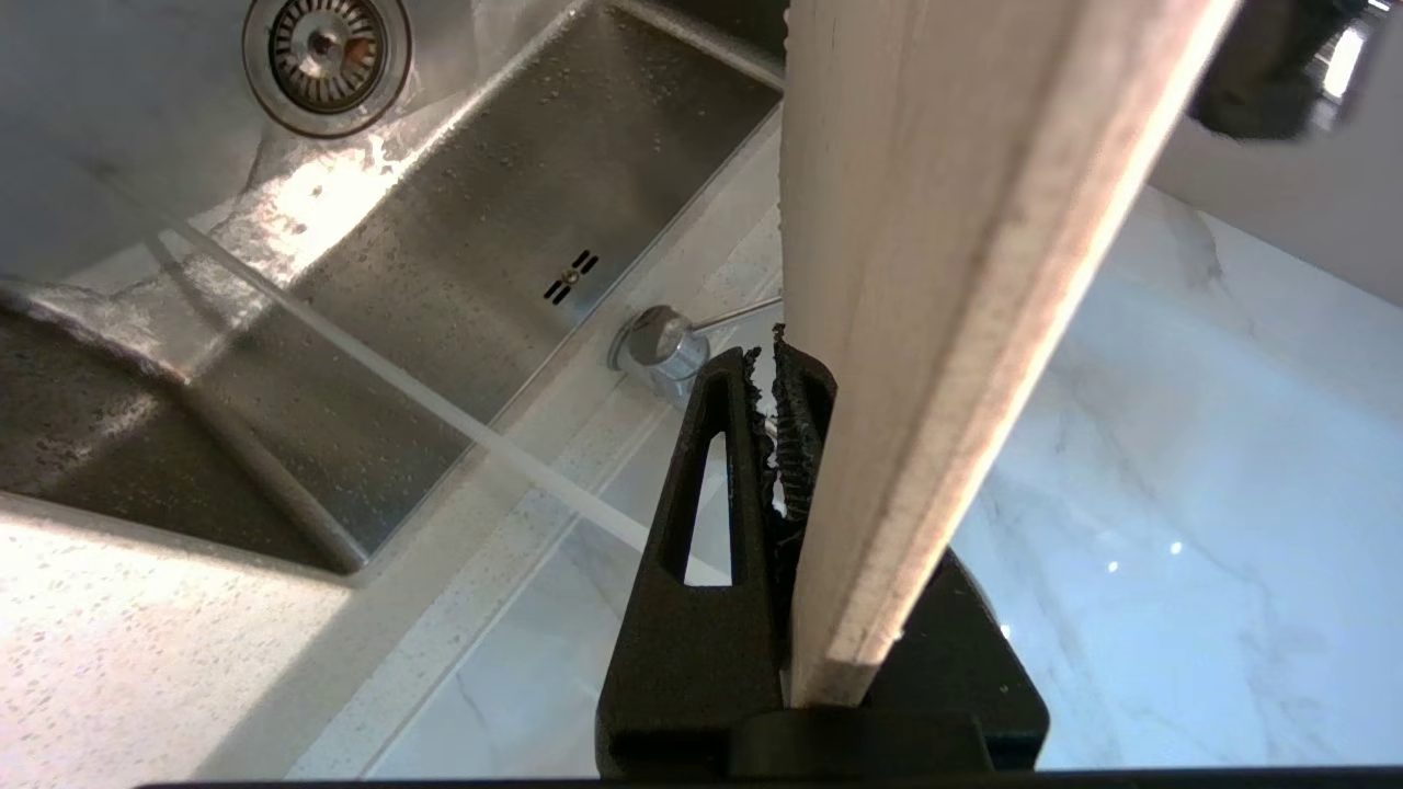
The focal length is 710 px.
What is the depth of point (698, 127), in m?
0.569
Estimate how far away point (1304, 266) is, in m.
0.630
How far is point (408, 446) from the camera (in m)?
0.491
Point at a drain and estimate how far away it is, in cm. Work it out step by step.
Location: (323, 45)
Opposite edges: (246, 68), (407, 68)
Size in the image = 407 - 246 = 161 px
True size ~ 11.0 cm
Depth = focal length * true size / size in the image = 710 * 11.0 / 161 = 48.5 cm
